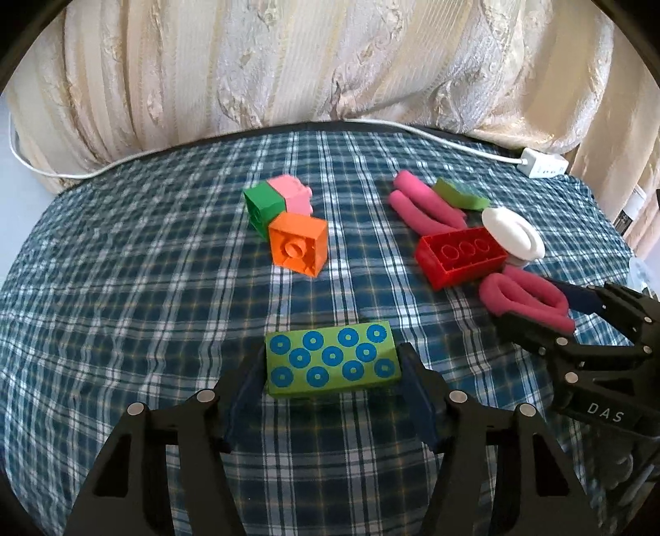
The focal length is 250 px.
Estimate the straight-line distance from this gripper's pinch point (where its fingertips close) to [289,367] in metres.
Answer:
0.03

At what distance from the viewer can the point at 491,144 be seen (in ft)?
1.11

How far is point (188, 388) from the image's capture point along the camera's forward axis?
0.372 feet

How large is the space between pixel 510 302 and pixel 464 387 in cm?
6.2

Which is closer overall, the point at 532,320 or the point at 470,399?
the point at 470,399

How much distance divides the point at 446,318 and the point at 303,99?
1.149ft

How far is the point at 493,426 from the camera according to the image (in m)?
0.06

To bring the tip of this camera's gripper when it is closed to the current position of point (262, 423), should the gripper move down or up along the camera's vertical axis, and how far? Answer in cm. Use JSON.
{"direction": "down", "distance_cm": 3.4}

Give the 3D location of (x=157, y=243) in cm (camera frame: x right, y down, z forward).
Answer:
(-15.0, -3.1, 18.2)

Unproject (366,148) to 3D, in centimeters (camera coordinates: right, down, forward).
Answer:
(4.5, -16.6, 28.9)

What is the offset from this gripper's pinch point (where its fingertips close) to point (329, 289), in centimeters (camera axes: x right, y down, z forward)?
(-0.1, -2.9, 2.5)

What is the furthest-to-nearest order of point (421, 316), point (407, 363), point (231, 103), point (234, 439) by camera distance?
point (231, 103)
point (421, 316)
point (407, 363)
point (234, 439)

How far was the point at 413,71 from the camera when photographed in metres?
0.25

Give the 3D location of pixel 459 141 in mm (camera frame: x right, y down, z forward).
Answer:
(212, -228, 336)

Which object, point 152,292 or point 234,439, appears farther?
point 152,292

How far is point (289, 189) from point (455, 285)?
0.13m

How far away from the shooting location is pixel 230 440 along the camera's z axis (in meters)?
0.06

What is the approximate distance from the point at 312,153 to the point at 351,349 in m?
0.24

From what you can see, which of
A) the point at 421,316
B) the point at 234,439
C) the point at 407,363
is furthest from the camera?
the point at 421,316

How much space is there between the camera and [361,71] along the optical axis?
27.0 centimetres

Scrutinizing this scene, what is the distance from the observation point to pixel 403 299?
0.15 meters

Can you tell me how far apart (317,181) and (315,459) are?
22.4 centimetres

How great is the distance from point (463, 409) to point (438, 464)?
2.22 inches

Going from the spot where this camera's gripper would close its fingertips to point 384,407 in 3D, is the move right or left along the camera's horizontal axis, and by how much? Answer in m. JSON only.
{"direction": "right", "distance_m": 0.026}

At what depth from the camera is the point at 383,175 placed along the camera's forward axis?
0.24 metres

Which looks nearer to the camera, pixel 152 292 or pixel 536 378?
pixel 536 378

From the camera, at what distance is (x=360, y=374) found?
10.4 centimetres
